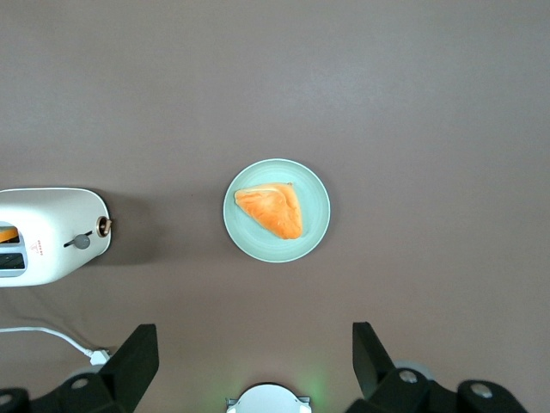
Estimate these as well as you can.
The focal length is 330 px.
- Taking 300 millimetres as the threshold, is the spot at pixel (51, 372) beyond it from the camera?
- Yep.
- Depth estimate for the button located at (82, 241), please. Use a full sentence.
- The picture puts the button located at (82, 241) at a depth of 518 millimetres.
- Report the depth value at the round knob located at (104, 227). Use a full sentence.
- The camera sees the round knob located at (104, 227) at a depth of 610 millimetres.
- depth from camera for the spot at pixel (339, 47)
Use a full sentence.
- Relative to the camera, the spot at pixel (339, 47) sits at a depth of 582 millimetres.
- The round knob located at (104, 227) is how far from the spot at pixel (371, 346)? Use a full sentence.
- In the real scene, the spot at pixel (371, 346) and the round knob located at (104, 227) are separated by 610 millimetres, point to point.
- The button located at (82, 241) is how far from the spot at pixel (149, 291)? Use a full sentence.
- The 3D distance between the spot at pixel (149, 291) and the button located at (82, 241) comes to 209 millimetres.
- Quick one: depth of the spot at pixel (346, 36)? Use a full sentence.
- By my estimate, the spot at pixel (346, 36) is 578 millimetres from the camera.
